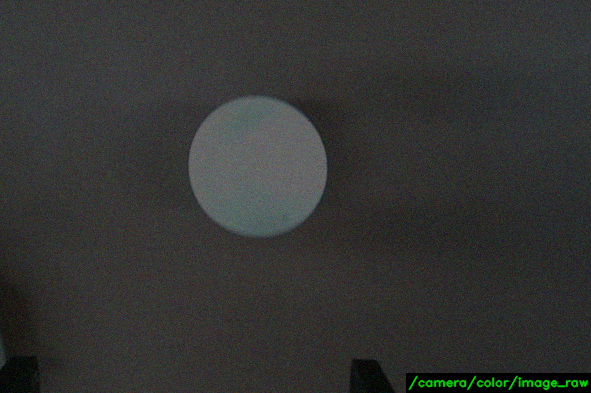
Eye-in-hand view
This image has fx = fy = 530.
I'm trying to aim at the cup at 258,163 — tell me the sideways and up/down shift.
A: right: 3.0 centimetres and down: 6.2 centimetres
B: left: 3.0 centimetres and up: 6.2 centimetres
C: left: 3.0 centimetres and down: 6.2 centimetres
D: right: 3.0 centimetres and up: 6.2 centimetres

D: right: 3.0 centimetres and up: 6.2 centimetres

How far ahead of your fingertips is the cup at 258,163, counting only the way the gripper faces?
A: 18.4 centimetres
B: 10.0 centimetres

A: 18.4 centimetres

